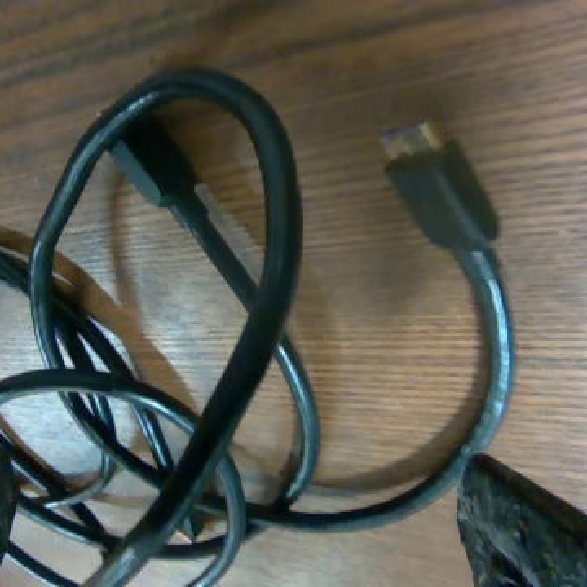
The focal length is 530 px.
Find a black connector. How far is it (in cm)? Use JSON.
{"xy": [429, 170], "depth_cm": 9.6}
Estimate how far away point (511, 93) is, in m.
0.098
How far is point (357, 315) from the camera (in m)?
0.132
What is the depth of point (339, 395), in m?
0.145
